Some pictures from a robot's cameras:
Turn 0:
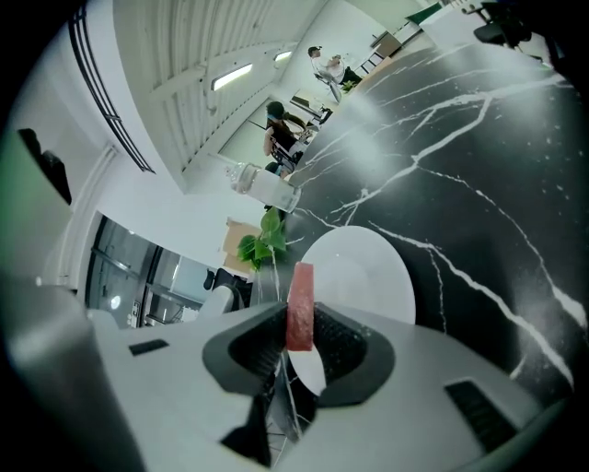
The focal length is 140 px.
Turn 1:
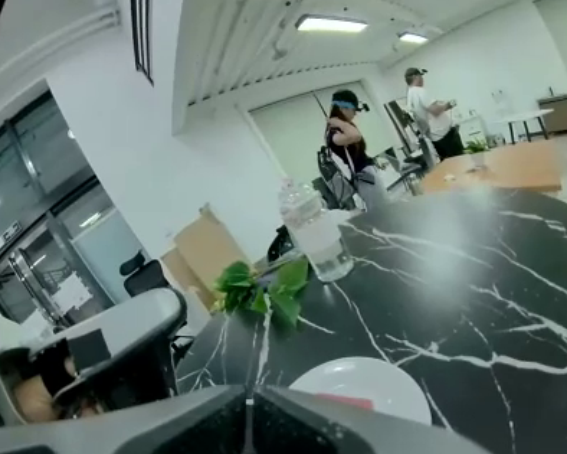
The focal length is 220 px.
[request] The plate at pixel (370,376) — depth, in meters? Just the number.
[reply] 0.177
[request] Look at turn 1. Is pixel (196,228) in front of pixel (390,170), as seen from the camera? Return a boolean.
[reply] True
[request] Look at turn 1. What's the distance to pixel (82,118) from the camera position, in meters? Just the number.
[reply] 2.262
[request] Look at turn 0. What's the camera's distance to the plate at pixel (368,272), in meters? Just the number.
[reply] 0.098
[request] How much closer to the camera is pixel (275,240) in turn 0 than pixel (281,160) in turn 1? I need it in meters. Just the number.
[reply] 3.339
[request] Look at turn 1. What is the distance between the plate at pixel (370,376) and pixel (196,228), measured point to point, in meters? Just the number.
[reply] 2.834
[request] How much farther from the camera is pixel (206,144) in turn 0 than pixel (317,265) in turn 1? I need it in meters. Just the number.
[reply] 2.228
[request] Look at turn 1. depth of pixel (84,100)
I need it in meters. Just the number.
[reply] 2.258
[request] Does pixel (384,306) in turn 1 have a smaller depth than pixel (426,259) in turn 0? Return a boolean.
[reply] False
